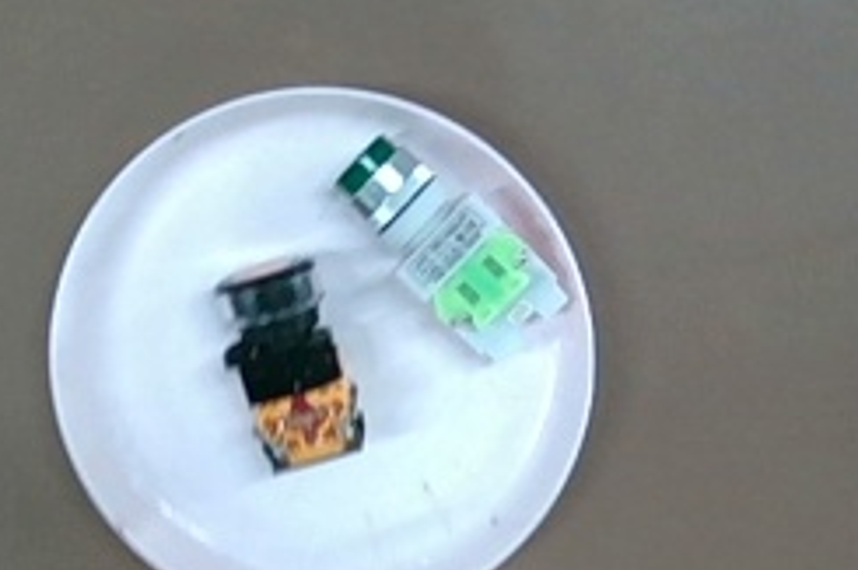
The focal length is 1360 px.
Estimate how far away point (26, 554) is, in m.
0.488
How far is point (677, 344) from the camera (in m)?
0.478
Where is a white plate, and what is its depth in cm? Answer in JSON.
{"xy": [365, 540], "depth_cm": 49.1}
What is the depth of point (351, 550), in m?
0.492
